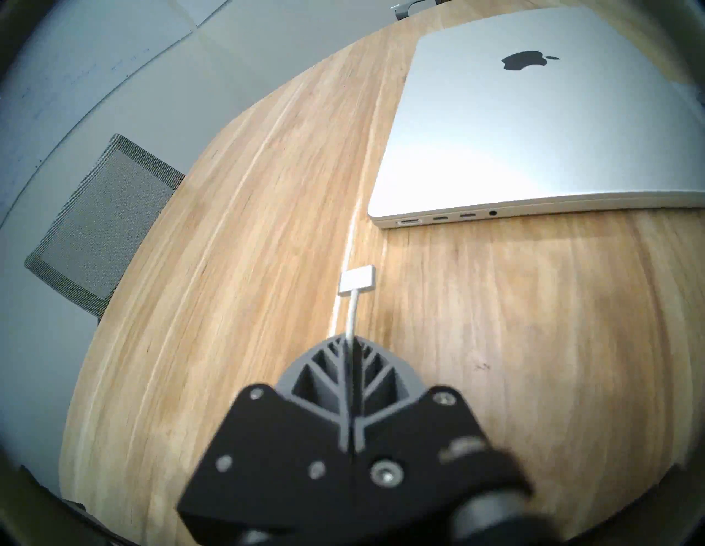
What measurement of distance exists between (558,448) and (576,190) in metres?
0.11

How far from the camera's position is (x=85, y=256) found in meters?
0.57

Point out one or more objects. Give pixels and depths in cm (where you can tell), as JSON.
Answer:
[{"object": "charging cable", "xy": [352, 314]}, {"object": "MacBook", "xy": [533, 126], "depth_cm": 14.1}]

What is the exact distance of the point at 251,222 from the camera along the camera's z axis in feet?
0.92

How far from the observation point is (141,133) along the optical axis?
1501 mm

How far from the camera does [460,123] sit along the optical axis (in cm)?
17.3

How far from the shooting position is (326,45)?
1878mm

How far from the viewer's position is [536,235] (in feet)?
0.41

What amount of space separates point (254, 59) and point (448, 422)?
2784mm

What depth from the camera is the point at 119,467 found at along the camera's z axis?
0.615ft

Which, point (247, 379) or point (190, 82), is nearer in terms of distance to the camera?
point (247, 379)

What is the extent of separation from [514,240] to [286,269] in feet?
0.51

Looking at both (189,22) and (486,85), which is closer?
(486,85)

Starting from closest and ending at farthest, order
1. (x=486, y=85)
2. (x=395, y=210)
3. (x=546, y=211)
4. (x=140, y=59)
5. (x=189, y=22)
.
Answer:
1. (x=546, y=211)
2. (x=395, y=210)
3. (x=486, y=85)
4. (x=140, y=59)
5. (x=189, y=22)

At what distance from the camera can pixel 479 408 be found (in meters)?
0.10

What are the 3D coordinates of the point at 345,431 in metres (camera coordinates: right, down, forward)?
(-0.001, 0.041, 0.064)

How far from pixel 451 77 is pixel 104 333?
56.6 centimetres

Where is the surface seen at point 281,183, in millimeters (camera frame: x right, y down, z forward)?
(-75, -93, 294)
